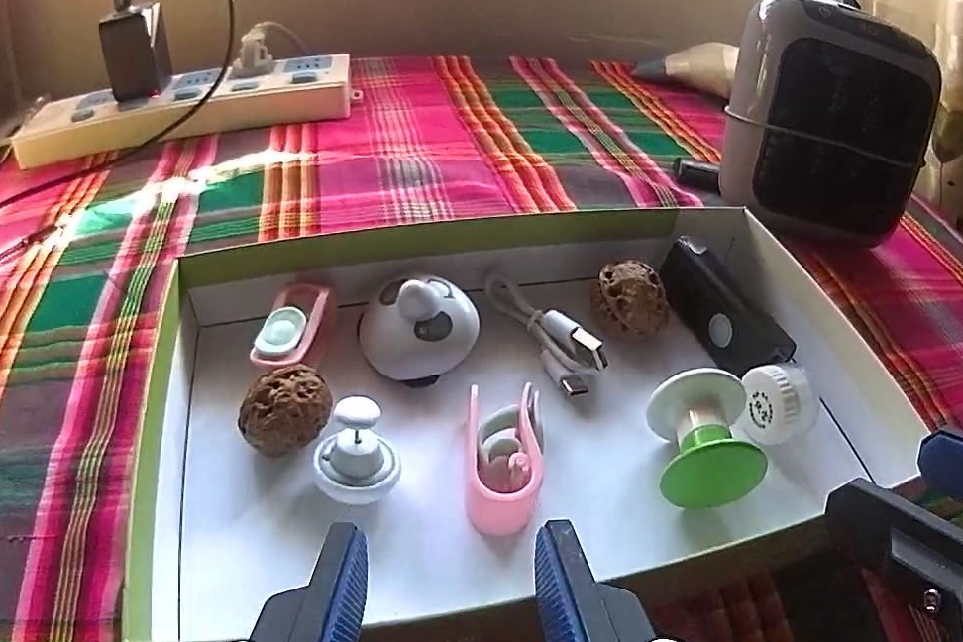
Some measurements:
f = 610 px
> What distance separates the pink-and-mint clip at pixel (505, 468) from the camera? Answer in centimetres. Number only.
17.3
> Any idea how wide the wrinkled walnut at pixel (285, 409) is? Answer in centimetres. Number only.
2.9
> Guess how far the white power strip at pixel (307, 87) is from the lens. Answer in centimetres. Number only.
35.5
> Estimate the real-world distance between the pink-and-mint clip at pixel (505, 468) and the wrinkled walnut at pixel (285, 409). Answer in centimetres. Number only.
6.6
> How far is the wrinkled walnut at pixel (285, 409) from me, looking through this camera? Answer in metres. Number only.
0.173
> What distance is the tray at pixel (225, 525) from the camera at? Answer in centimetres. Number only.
16.9
